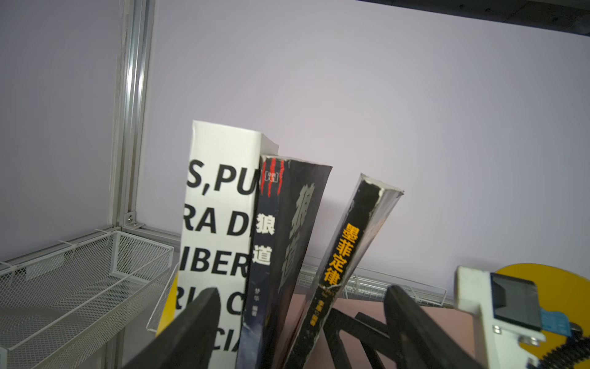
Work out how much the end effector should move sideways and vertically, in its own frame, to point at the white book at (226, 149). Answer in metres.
0.039 metres to the left; 0.050 metres up.
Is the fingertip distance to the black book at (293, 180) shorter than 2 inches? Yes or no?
No.
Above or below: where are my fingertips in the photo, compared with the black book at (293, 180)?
Below.
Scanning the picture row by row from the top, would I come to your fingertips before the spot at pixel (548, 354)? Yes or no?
Yes.
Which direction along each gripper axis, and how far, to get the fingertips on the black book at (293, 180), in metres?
0.001 metres to the left; 0.028 metres up; 0.060 metres forward.
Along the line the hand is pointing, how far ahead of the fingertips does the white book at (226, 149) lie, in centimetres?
~5.2 centimetres.
